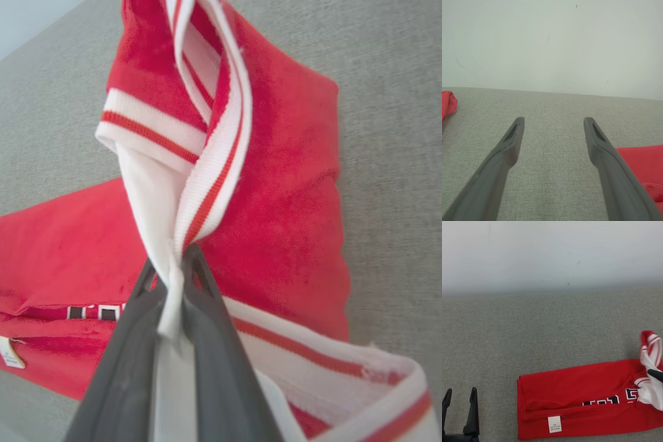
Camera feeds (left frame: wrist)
Q1. Report the point-to-point distance between pixel (122, 248) and pixel (95, 229). Give it in inches.
A1. 1.1 inches

Q2. please estimate depth for pixel (28, 320)
Give it in inches.
A2. 8.3 inches

Q3. Tell me how far into the scene pixel (95, 229) sits, measured from the camera. Give it in inches.
A3. 7.7 inches

Q4. Quick one: depth of pixel (57, 203) (inches)?
A4. 8.7 inches

Q5. At what distance from the camera does pixel (122, 248) appear (inches)?
A5. 7.2 inches

Q6. If I'm looking through this camera, how far away is pixel (98, 24) (inches)?
A6. 10.4 inches

